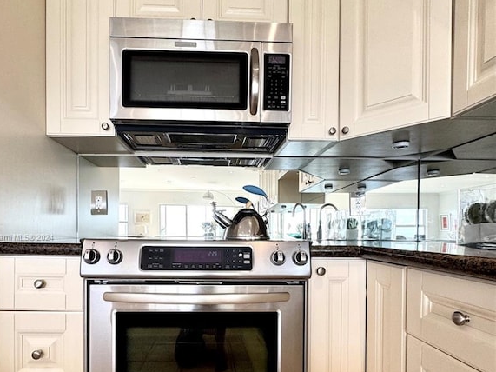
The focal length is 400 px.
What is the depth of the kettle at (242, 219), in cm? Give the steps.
Endpoints: (212, 212), (267, 212)
Actual size: about 20.9 cm
Size in pixels = 267 - 212 = 55 px
Distance from the camera = focal length * actual size / size in pixels = 400 * 20.9 / 55 = 152.0 cm
